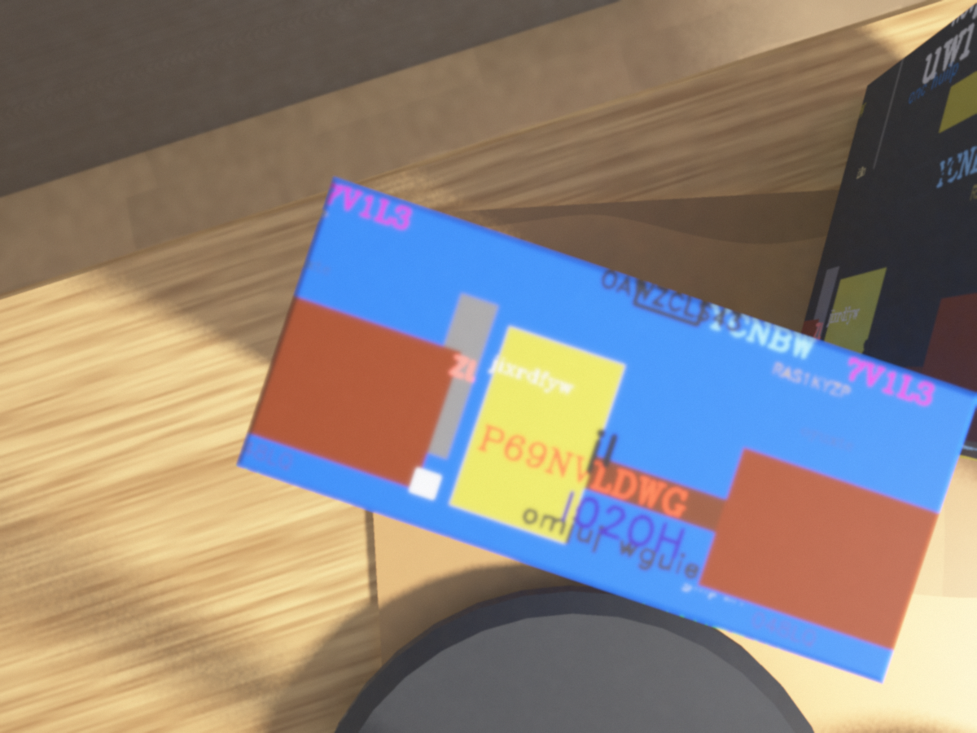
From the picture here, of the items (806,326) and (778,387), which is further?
(806,326)

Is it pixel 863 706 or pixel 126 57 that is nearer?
pixel 863 706

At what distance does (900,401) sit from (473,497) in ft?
0.189

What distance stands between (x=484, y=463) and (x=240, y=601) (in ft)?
0.616

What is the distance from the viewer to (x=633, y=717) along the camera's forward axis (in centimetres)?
28.0

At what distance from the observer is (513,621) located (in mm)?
280

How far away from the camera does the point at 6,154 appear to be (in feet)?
3.386

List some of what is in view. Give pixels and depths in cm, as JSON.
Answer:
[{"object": "box", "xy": [607, 430], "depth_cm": 13.6}]

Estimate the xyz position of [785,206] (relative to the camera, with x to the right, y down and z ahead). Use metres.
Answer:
(0.086, -0.046, 0.299)

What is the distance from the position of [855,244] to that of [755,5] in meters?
0.989

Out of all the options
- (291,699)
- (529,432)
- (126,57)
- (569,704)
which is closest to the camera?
(529,432)

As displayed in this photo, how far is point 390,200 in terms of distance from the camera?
0.137m

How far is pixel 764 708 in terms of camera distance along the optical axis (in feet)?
0.918

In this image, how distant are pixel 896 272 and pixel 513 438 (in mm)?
137

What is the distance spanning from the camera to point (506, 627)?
280 mm

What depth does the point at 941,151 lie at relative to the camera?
0.228 meters

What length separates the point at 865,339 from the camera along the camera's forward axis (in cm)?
24.4

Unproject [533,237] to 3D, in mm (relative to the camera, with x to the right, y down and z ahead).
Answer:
(13, -37, 299)
